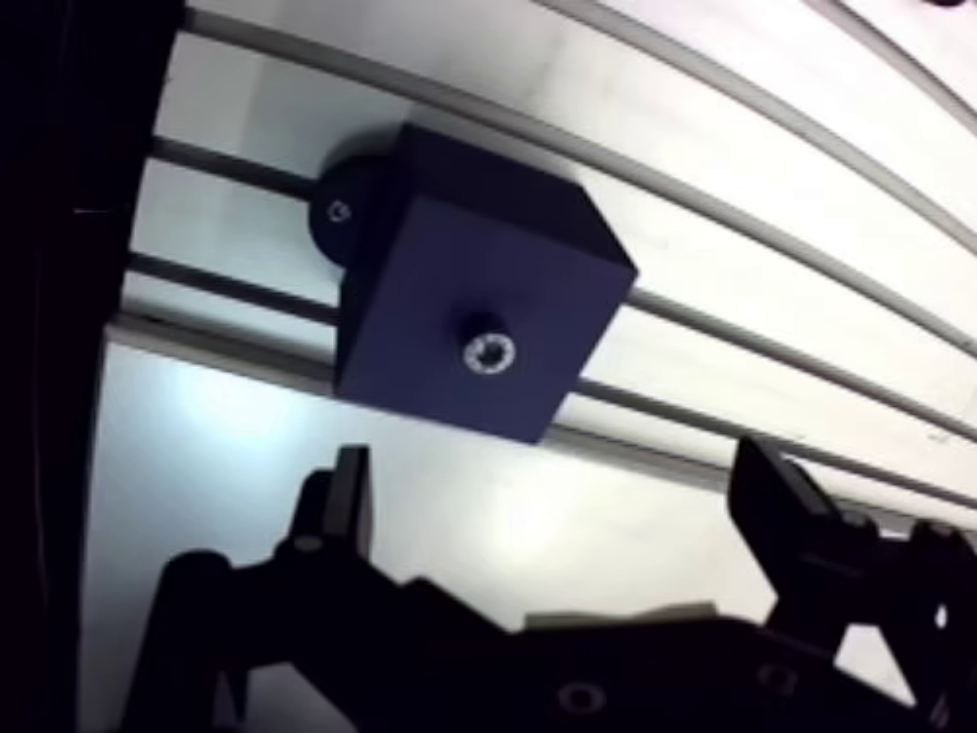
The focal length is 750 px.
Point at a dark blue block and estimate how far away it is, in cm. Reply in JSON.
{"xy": [468, 293], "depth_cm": 22.3}
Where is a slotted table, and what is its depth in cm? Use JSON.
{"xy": [808, 254], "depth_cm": 30.9}
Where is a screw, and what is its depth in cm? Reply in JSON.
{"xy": [338, 211], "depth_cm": 26.7}
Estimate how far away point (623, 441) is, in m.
0.361
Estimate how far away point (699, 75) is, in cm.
25.9
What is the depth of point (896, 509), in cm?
42.2
